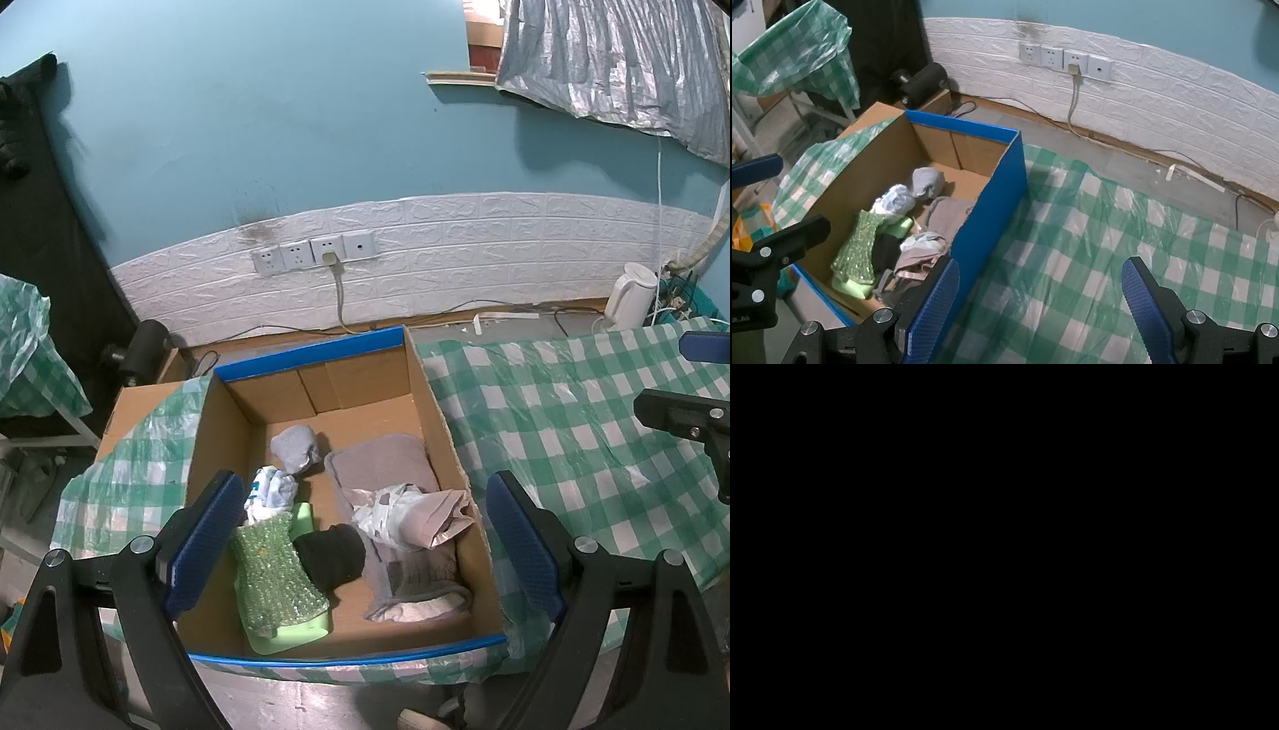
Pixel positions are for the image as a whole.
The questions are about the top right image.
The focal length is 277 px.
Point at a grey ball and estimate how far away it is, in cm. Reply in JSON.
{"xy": [927, 183], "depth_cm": 39.4}
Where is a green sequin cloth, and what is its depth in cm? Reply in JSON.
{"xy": [858, 250], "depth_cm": 32.7}
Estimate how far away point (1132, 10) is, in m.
0.614
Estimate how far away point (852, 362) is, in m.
0.057
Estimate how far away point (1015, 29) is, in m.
0.839
